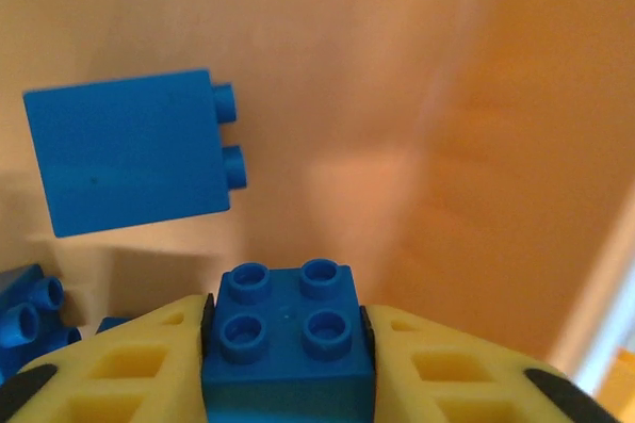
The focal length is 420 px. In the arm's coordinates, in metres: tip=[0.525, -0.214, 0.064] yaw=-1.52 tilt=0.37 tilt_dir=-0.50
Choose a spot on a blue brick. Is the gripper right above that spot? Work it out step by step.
Blue brick: at (286, 332)
Going straight down, the gripper lands at: (290, 323)
Offset right in the picture: about -0.004 m
Offset up in the picture: about 0.003 m
Picture right, in the arm's axes = (cos(yaw), sin(yaw)) = (cos(-1.52), sin(-1.52)) = (0.051, -0.999)
Picture up, in the arm's axes = (-sin(yaw), cos(yaw)) = (0.999, 0.051)
Move = offset right * picture right + offset up * picture up = -0.004 * (0.051, -0.999) + 0.003 * (0.999, 0.051) = (0.003, 0.004) m
New position = tip + move = (0.525, -0.214) + (0.003, 0.004) = (0.528, -0.210) m
Distance to move = sqrt(0.003^2 + 0.004^2) = 0.005 m
Lined up (within 0.02 m)? 0.005 < 0.02, so yes
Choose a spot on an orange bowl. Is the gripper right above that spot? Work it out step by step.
Orange bowl: at (433, 71)
Going straight down, the gripper lands at: (290, 323)
Offset right in the picture: about 0.051 m
Offset up in the picture: about 0.059 m
Picture right, in the arm's axes = (cos(yaw), sin(yaw)) = (cos(-1.52), sin(-1.52)) = (0.051, -0.999)
Picture up, in the arm's axes = (-sin(yaw), cos(yaw)) = (0.999, 0.051)
Move = offset right * picture right + offset up * picture up = 0.051 * (0.051, -0.999) + 0.059 * (0.999, 0.051) = (0.062, -0.048) m
New position = tip + move = (0.525, -0.214) + (0.062, -0.048) = (0.587, -0.262) m
Distance to move = sqrt(0.062^2 + (-0.048)^2) = 0.078 m
Lined up (within 0.02 m)? 0.078 >= 0.02, so no
